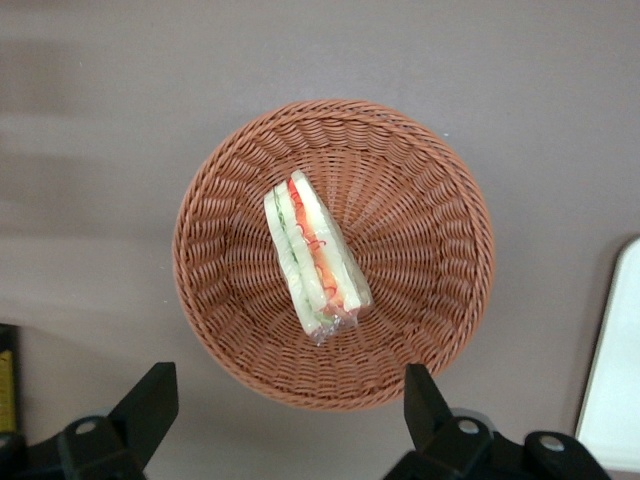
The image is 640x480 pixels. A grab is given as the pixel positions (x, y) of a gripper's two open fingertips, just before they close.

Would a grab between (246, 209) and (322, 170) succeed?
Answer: No

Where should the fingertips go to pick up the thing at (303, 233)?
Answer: [[274, 300], [377, 270]]

